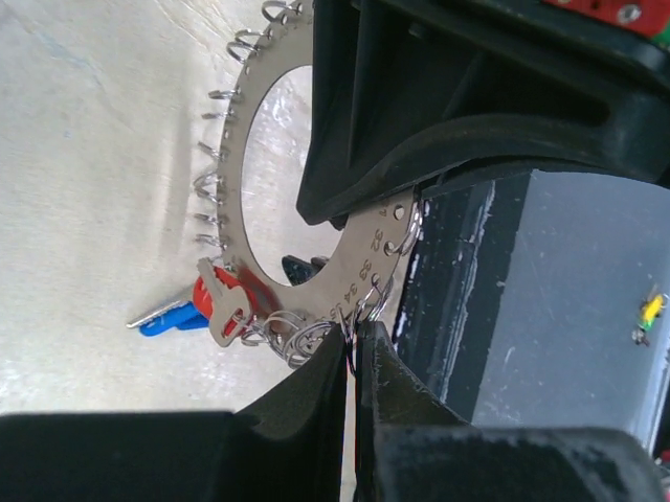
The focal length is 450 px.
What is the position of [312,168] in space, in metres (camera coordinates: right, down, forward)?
(-0.007, -0.028, 0.155)

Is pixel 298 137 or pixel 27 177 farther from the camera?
pixel 298 137

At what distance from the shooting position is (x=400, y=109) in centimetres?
11.7

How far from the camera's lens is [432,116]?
0.11 m

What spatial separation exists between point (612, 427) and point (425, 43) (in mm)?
643

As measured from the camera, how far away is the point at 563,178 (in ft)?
1.39

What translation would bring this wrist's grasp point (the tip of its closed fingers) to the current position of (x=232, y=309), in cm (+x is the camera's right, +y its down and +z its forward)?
(-5.1, -0.1, 4.7)

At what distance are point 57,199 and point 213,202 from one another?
0.234ft

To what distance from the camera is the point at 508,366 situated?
0.42 metres

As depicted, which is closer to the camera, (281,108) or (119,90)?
(119,90)

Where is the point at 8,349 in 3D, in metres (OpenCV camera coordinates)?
(-0.149, 0.046, 0.223)

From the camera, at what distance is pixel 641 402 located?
60.6 centimetres

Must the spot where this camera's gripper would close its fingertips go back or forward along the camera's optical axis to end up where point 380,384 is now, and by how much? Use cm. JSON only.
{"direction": "back", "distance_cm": 5.6}

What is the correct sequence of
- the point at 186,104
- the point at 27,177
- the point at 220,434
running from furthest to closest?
the point at 186,104, the point at 27,177, the point at 220,434

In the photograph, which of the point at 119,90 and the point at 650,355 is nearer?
the point at 119,90

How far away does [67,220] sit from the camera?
22.7 centimetres

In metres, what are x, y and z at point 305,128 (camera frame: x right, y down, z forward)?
(-0.018, -0.076, 0.282)

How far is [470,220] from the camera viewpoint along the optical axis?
1.199ft

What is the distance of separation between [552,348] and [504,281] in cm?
12.3

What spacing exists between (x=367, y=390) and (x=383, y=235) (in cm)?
5.8

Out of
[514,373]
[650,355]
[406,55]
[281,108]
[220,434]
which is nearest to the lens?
[220,434]

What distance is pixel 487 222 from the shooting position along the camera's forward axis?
14.63 inches

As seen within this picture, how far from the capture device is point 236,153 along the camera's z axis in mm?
221

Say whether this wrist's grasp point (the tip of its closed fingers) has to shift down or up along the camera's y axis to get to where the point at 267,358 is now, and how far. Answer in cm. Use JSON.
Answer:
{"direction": "down", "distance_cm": 4.3}

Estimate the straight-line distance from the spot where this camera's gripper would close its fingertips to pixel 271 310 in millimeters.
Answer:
52

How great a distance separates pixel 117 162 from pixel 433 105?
18.3cm

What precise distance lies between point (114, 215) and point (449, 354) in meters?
0.27
